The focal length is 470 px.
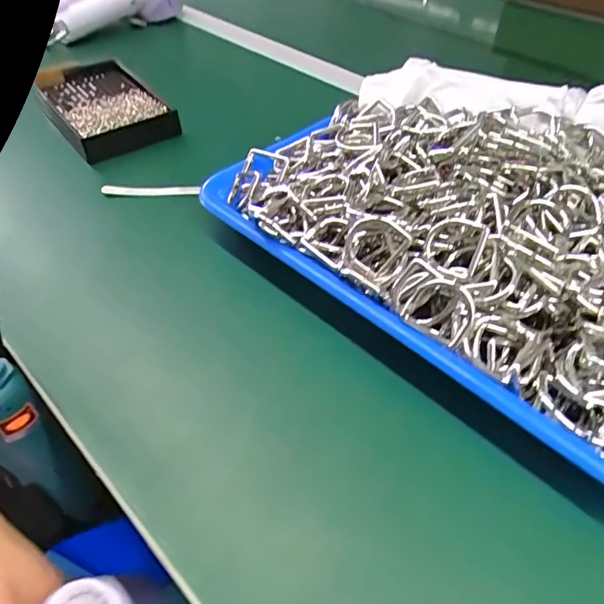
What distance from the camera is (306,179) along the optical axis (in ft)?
1.07

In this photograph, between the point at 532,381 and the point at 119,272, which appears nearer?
the point at 532,381

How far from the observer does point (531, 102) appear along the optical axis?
0.35 m

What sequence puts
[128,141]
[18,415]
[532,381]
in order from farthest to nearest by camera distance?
[128,141] > [18,415] > [532,381]

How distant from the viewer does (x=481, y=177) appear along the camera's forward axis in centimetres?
29.3

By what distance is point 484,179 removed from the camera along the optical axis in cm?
29.3

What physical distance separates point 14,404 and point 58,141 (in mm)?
254

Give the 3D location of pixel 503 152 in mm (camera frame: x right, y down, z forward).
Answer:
(125, -93, 296)

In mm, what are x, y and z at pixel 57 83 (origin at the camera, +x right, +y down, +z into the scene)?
(-238, -213, 461)

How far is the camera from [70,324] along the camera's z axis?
1.514ft

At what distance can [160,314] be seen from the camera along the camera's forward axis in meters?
0.43

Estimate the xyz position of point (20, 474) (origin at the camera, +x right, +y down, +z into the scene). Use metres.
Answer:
(-0.182, 0.112, 0.306)

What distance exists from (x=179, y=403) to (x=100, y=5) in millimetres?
545

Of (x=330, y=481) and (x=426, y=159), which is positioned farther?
(x=330, y=481)

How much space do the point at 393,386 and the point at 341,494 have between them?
0.18 m

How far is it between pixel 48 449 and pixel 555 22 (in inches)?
30.66

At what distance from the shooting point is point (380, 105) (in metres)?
0.38

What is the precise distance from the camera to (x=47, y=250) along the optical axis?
0.45 metres

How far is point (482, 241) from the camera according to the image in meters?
0.26

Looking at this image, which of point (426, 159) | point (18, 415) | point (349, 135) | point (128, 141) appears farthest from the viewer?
point (128, 141)

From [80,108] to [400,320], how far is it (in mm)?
363

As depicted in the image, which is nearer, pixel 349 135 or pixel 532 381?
pixel 532 381

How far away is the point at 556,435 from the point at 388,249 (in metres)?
0.14
